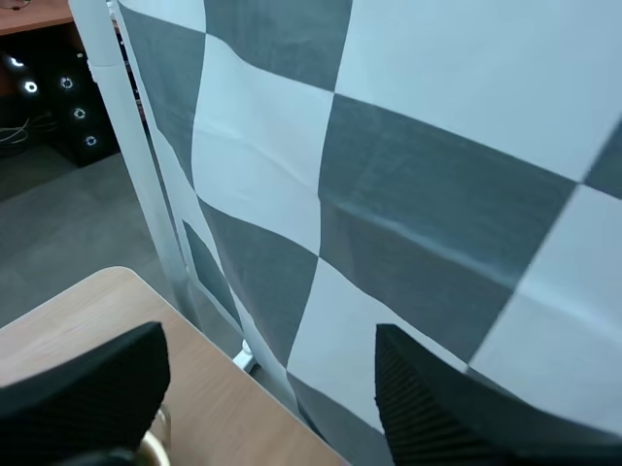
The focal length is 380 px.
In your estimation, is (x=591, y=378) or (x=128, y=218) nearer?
(x=591, y=378)

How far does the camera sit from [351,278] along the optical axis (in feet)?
0.99

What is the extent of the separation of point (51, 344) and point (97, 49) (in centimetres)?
37.5

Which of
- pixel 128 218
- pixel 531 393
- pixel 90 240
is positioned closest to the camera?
pixel 531 393

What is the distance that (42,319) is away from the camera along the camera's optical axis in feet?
1.70

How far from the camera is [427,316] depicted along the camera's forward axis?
262 mm

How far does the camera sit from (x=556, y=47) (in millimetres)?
149

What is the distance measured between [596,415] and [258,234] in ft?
0.90

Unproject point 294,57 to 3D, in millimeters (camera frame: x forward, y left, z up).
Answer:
(239, 12, 114)

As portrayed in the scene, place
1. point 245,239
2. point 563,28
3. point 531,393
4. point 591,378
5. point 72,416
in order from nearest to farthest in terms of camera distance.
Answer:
point 72,416 < point 563,28 < point 591,378 < point 531,393 < point 245,239

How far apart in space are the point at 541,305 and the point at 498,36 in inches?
5.34

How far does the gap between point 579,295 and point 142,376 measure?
19.6 centimetres

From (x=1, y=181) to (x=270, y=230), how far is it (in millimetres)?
1930

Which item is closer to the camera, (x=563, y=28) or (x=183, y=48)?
(x=563, y=28)

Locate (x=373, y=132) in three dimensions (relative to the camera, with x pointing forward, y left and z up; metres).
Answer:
(0.225, -0.036, 0.063)

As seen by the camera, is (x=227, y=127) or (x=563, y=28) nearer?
(x=563, y=28)

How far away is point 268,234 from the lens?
0.35 m

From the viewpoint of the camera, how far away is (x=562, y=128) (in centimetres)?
16.0

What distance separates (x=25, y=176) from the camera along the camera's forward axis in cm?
171.2

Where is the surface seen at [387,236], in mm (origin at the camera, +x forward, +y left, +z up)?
(255, -50, 0)

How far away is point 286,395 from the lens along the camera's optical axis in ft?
1.52

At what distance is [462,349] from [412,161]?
13.0 cm

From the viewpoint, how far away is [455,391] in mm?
74
